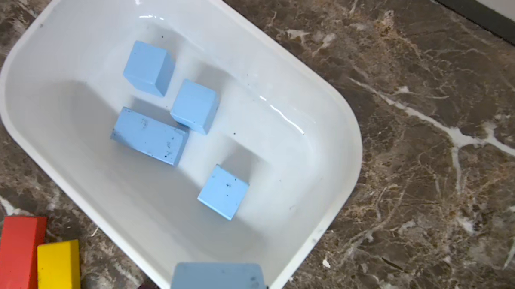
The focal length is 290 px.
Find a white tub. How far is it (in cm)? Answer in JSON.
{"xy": [15, 69], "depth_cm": 21.8}
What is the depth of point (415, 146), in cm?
24.7
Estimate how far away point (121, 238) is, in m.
0.185
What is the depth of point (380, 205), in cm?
24.1
